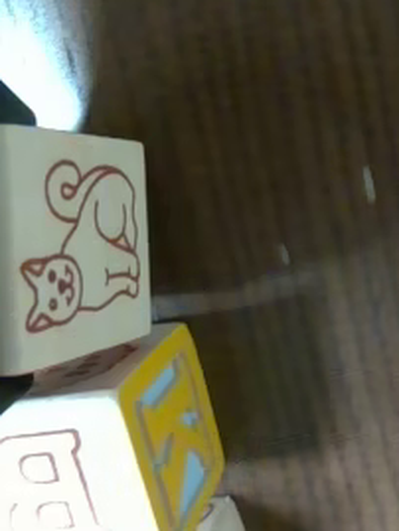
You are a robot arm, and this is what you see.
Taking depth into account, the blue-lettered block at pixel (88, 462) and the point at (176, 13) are 70 millimetres apart.
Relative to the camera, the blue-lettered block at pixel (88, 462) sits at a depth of 91 millimetres.
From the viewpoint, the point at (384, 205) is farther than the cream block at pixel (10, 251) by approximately 24 millimetres.
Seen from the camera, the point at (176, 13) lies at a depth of 103 millimetres.
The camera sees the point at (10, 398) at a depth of 85 millimetres.
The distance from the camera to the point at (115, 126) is 110 millimetres.
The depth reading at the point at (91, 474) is 91 millimetres.
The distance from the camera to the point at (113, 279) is 92 millimetres.
